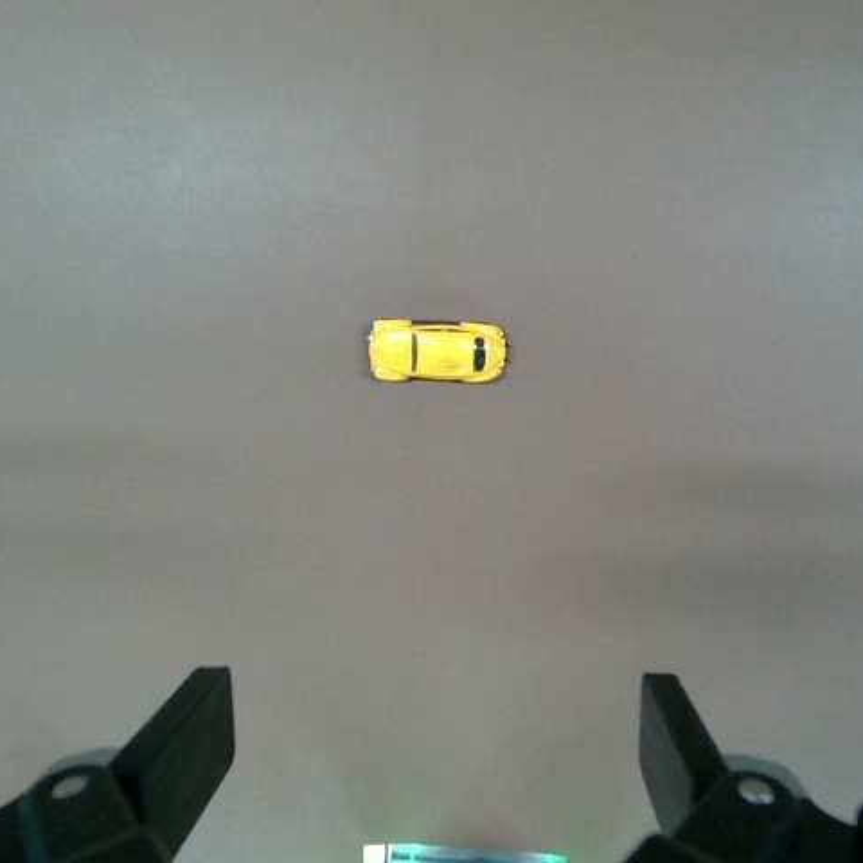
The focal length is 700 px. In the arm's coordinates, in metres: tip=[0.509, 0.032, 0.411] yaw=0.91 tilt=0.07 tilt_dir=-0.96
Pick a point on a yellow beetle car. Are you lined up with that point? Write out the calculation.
Yellow beetle car: at (437, 351)
Going straight down, the gripper lands at: (479, 417)
Gap right in the image ≈ -0.029 m
Gap up in the image ≈ 0.056 m
Image right, in the arm's axes = (cos(yaw), sin(yaw)) = (cos(0.91), sin(0.91)) = (0.614, 0.790)
Image up, in the arm's axes = (-sin(yaw), cos(yaw)) = (-0.790, 0.614)
Move = gap right × image right + gap up × image up = -0.029 × (0.614, 0.790) + 0.056 × (-0.790, 0.614) = (-0.062, 0.011) m
New position = tip + move = (0.509, 0.032) + (-0.062, 0.011) = (0.447, 0.043) m
Distance to move = √((-0.062)² + 0.011²) = 0.063 m
Lined up (within 0.02 m)? 0.063 ≥ 0.02, so no
